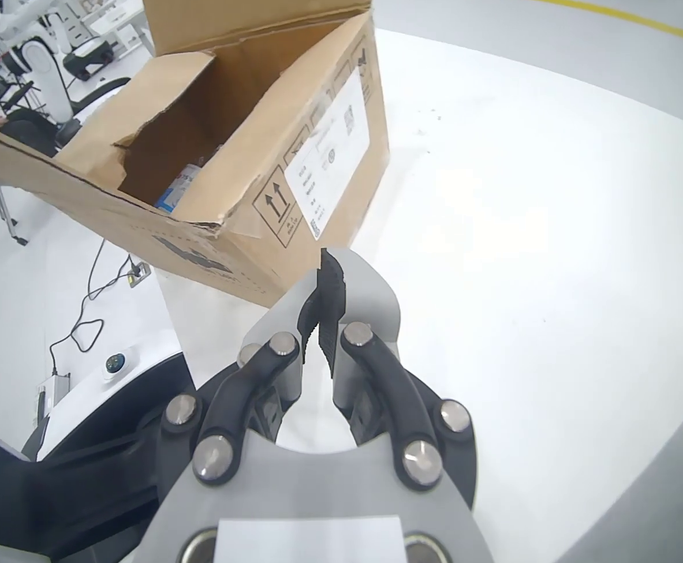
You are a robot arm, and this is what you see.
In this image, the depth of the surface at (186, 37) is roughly 29 centimetres.
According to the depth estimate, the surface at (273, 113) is 19 centimetres from the camera.
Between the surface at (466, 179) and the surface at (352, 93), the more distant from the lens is the surface at (466, 179).
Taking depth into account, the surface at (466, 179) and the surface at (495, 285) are 13 centimetres apart.
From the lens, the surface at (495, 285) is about 26 centimetres away.
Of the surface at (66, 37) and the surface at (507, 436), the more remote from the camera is the surface at (66, 37).
